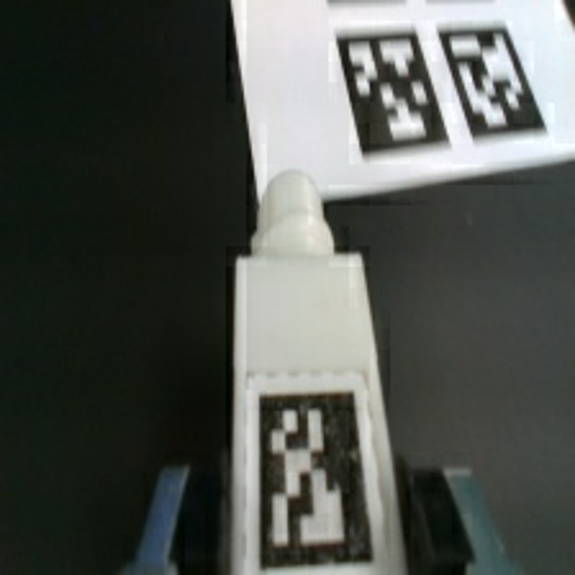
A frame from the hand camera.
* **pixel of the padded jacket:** Not in frame
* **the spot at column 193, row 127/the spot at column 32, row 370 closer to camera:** spot at column 32, row 370
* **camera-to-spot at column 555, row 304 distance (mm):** 182
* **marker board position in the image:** column 411, row 88
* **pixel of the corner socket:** Not in frame
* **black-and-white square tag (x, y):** column 304, row 386
